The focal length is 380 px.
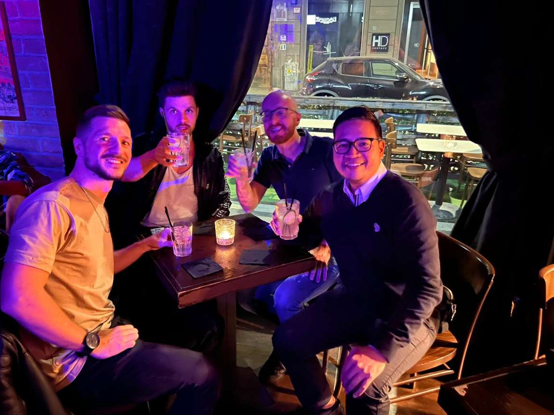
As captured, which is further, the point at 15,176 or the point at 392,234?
the point at 15,176

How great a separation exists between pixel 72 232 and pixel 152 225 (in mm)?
859

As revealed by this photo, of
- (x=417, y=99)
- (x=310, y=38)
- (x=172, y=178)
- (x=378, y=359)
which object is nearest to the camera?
(x=378, y=359)

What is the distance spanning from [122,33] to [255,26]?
2.64 ft

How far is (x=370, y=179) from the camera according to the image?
5.05 ft

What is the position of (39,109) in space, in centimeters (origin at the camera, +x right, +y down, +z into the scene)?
(-141, -59, 224)

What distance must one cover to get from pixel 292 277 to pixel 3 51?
6.86 feet

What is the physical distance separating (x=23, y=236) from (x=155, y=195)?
953 mm

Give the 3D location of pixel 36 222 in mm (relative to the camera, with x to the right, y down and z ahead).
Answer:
(-749, 46, 1172)

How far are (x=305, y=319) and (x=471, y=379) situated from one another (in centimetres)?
70

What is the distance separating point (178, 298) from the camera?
1.30m

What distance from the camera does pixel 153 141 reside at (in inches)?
84.8

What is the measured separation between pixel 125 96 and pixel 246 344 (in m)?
1.71

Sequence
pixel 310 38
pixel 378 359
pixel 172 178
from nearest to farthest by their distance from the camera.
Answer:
pixel 378 359 < pixel 172 178 < pixel 310 38

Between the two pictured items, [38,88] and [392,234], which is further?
[38,88]

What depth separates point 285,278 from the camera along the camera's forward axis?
1532mm

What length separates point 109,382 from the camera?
124 centimetres

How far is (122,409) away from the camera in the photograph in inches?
49.7

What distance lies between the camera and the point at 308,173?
213 cm

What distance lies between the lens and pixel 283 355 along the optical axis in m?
1.60

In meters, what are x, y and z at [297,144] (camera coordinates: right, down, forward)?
(0.12, -0.36, 2.16)

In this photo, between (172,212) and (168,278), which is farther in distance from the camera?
(172,212)

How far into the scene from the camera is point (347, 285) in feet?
5.52
